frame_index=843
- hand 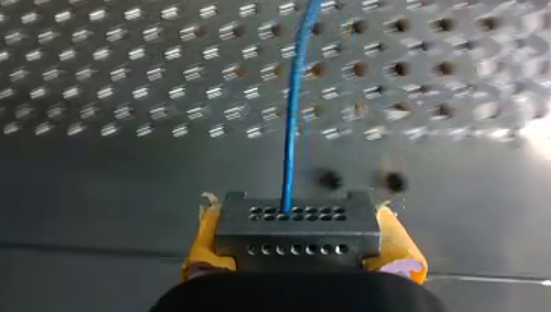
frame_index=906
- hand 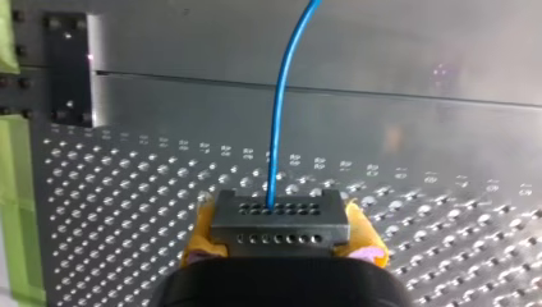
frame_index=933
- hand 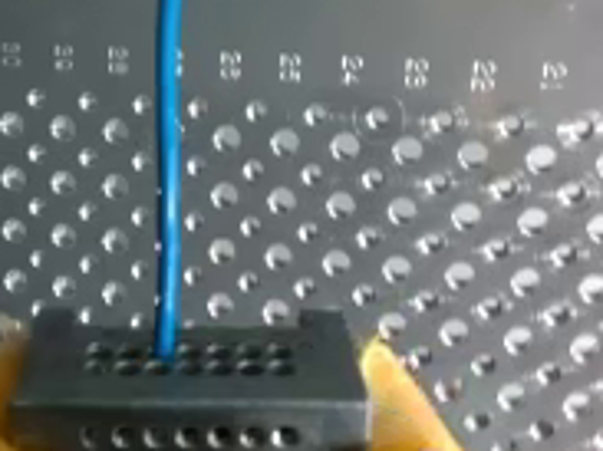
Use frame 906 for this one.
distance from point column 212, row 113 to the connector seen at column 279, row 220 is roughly 21.4 cm
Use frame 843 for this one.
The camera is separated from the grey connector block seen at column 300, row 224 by 12.1 cm.
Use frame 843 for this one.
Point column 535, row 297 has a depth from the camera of 21.5 cm.
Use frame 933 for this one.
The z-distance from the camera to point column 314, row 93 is 32.7 cm.
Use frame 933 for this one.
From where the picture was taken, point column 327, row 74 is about 32.5 cm away.
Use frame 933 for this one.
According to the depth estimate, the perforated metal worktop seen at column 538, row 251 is 32.7 cm from the camera.
